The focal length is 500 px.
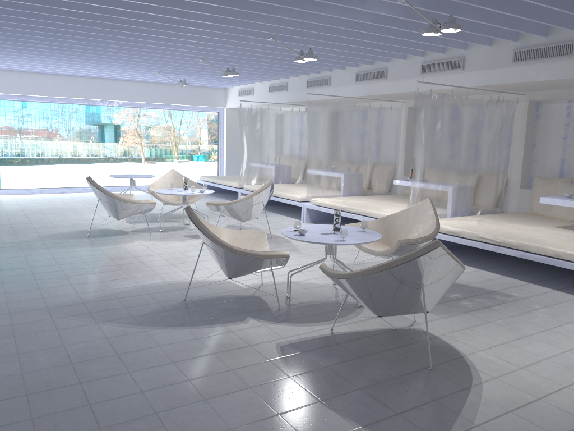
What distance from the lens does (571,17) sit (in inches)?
196

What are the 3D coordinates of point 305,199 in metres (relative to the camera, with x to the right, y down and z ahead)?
(0.29, -0.25, 7.88)

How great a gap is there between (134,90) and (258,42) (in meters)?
5.63

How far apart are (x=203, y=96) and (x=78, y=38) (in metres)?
5.49

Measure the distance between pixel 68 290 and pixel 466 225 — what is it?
4025 millimetres

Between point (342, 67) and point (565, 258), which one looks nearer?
point (565, 258)

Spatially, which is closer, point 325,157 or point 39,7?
point 39,7

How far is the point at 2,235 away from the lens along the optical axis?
20.2ft

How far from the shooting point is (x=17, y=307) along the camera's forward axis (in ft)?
12.1

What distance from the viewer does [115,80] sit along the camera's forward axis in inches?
422

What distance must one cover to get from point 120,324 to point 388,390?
73.6 inches

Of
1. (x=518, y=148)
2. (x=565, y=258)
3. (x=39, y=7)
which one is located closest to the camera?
(x=565, y=258)

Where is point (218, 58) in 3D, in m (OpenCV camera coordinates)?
(-1.08, -2.47, 7.83)

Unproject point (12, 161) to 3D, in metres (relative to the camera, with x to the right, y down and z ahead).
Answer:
(-6.34, -1.24, 11.47)

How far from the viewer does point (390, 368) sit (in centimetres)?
287

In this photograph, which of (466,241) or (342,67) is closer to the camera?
(466,241)

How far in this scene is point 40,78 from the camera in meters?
9.97

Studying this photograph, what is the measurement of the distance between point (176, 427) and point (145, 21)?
4.28 m

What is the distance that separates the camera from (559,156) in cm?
655

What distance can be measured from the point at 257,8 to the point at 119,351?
3.30 meters

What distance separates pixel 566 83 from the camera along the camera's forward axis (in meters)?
5.63

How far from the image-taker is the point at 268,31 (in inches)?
218

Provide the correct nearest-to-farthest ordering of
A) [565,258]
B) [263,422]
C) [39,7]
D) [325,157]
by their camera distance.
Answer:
[263,422] → [565,258] → [39,7] → [325,157]
